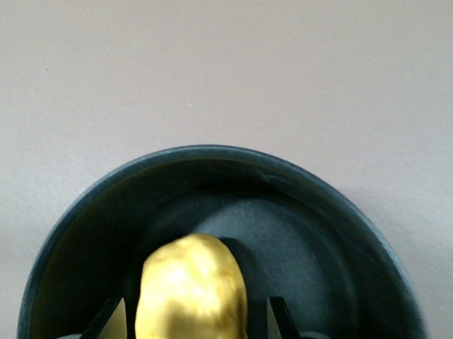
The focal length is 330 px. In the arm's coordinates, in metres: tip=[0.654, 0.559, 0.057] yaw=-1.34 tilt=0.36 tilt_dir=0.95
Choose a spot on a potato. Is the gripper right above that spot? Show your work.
Potato: at (192, 311)
Spot straight below the gripper: (199, 308)
Gap right in the image ~ -0.005 m
Gap up in the image ~ -0.002 m
Image right, in the arm's axes = (cos(yaw), sin(yaw)) = (cos(-1.34), sin(-1.34)) = (0.229, -0.973)
Image up, in the arm's axes = (-sin(yaw), cos(yaw)) = (0.973, 0.229)
Move = gap right * image right + gap up * image up = -0.005 * (0.229, -0.973) + (-0.002) * (0.973, 0.229) = (-0.003, 0.004) m
New position = tip + move = (0.654, 0.559) + (-0.003, 0.004) = (0.651, 0.563) m
Distance to move = sqrt((-0.003)**2 + 0.004**2) = 0.005 m
Lined up (within 0.02 m)? 0.005 < 0.02, so yes
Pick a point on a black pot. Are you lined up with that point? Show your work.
Black pot: at (310, 231)
Spot straight below the gripper: (199, 308)
Gap right in the image ~ 0.057 m
Gap up in the image ~ 0.039 m
Image right, in the arm's axes = (cos(yaw), sin(yaw)) = (cos(-1.34), sin(-1.34)) = (0.229, -0.973)
Image up, in the arm's axes = (-sin(yaw), cos(yaw)) = (0.973, 0.229)
Move = gap right * image right + gap up * image up = 0.057 * (0.229, -0.973) + 0.039 * (0.973, 0.229) = (0.051, -0.047) m
New position = tip + move = (0.654, 0.559) + (0.051, -0.047) = (0.705, 0.512) m
Distance to move = sqrt(0.051**2 + (-0.047)**2) = 0.069 m
Lined up (within 0.02 m)? 0.069 >= 0.02, so no
